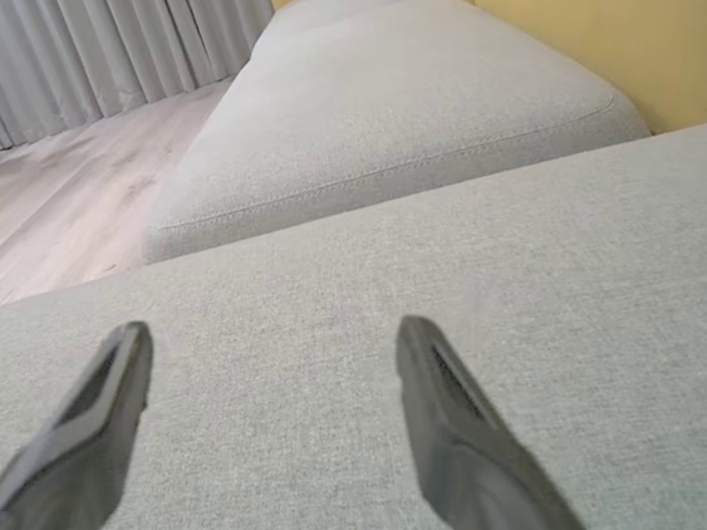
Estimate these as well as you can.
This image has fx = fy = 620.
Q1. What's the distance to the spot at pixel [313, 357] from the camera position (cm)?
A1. 29.1 cm.

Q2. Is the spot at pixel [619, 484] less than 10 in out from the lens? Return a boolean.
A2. True

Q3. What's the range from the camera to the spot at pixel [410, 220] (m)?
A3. About 0.413 m from the camera.

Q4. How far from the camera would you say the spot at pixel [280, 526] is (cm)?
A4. 21.4 cm from the camera.

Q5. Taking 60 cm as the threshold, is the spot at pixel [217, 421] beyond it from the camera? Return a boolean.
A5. False

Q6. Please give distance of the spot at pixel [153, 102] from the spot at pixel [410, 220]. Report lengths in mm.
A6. roughly 3695 mm

